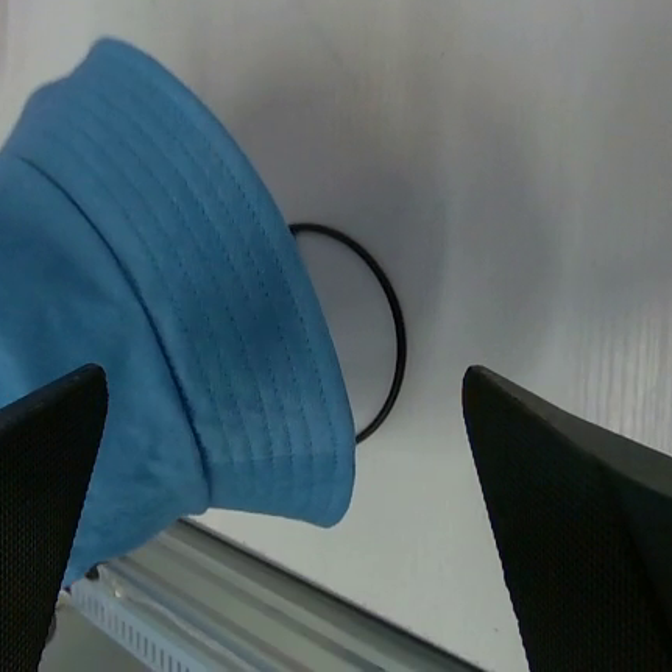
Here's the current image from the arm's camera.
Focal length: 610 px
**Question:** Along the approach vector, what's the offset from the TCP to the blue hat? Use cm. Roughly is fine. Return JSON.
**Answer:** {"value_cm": 5}

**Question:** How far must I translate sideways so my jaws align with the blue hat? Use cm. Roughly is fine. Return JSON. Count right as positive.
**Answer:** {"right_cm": -5}

